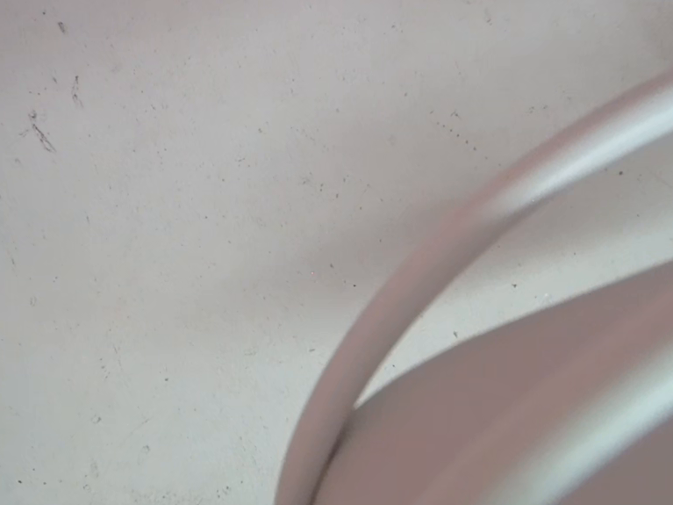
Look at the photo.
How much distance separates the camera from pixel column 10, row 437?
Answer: 29.2 cm
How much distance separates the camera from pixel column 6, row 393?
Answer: 29.2 cm
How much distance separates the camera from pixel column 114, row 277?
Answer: 29.1 cm
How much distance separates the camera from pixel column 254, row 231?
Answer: 29.2 cm
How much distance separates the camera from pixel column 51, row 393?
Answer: 29.2 cm
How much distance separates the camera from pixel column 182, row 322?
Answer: 29.3 cm
